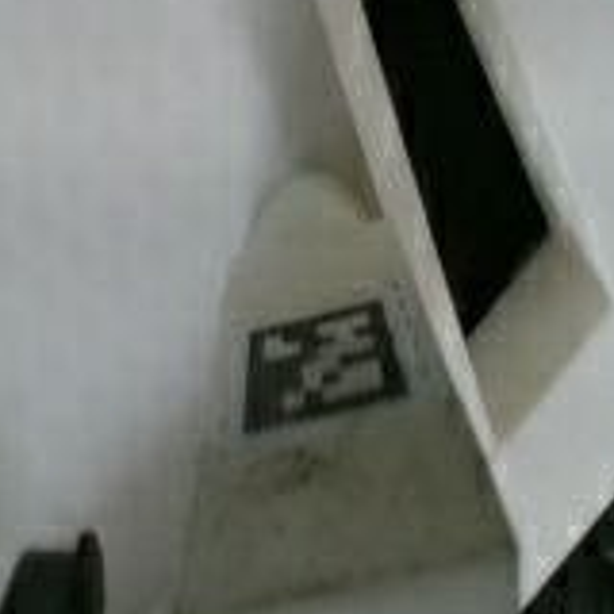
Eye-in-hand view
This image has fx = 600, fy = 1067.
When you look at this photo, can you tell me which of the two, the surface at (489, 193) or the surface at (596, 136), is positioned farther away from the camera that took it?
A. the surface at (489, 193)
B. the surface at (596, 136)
A. the surface at (489, 193)
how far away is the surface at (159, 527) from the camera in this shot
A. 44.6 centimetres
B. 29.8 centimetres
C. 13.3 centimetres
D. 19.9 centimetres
C. 13.3 centimetres
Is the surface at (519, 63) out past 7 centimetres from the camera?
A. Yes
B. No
A. Yes
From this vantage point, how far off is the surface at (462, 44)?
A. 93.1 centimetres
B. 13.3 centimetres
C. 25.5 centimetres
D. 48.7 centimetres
B. 13.3 centimetres
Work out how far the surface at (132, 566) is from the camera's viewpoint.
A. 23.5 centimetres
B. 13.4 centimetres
B. 13.4 centimetres
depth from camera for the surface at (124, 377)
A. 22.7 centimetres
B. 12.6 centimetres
B. 12.6 centimetres
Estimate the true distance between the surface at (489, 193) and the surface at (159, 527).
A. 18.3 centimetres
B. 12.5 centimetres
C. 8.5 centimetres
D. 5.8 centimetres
C. 8.5 centimetres
